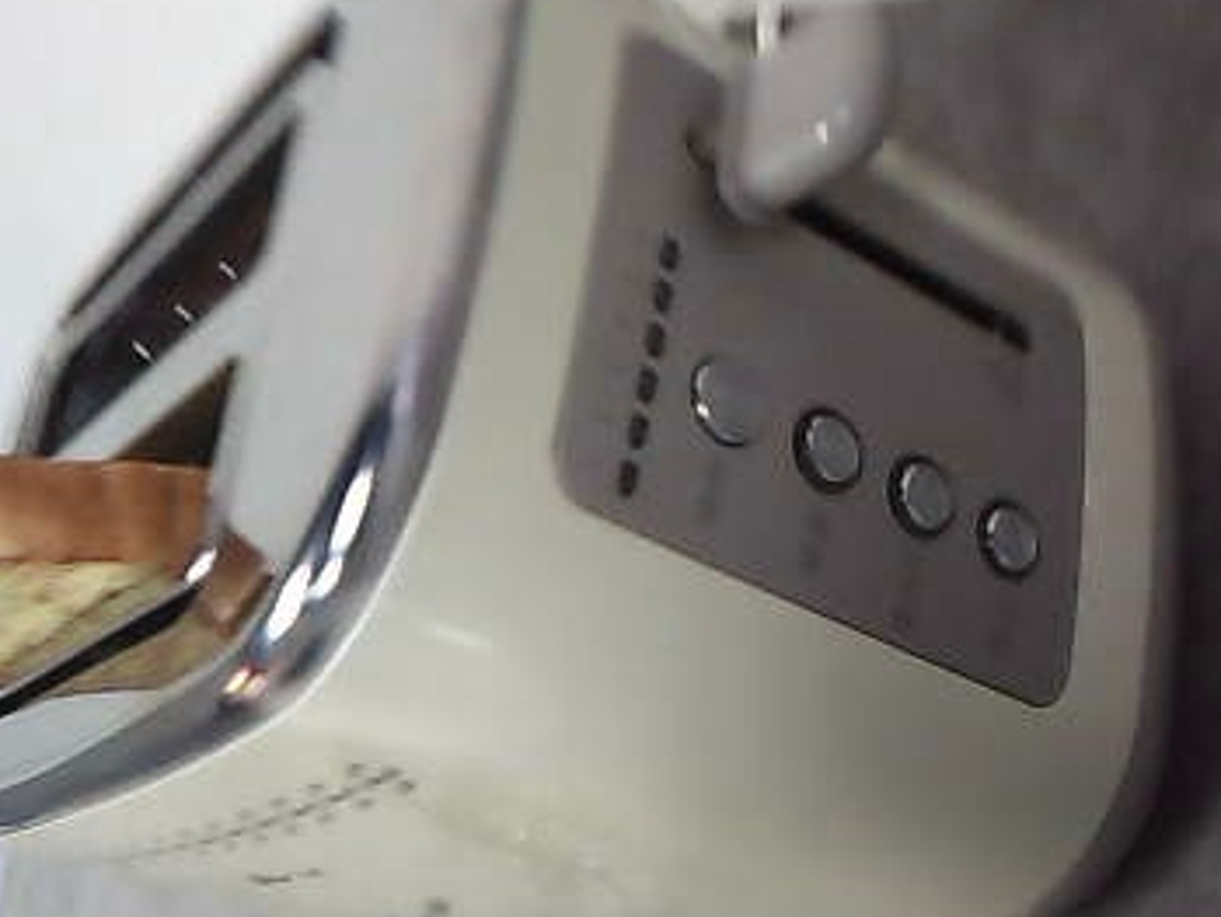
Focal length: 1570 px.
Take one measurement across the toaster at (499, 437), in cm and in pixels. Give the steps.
Actual size ~ 25.5 cm
Endpoints: (60, 321), (1166, 615)
Size in the image = sqrt((1166 - 60)**2 + (615 - 321)**2) = 1144 px
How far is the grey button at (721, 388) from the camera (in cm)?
24.2
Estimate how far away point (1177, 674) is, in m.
0.302
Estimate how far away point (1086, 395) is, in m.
0.285
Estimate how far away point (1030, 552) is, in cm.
26.9
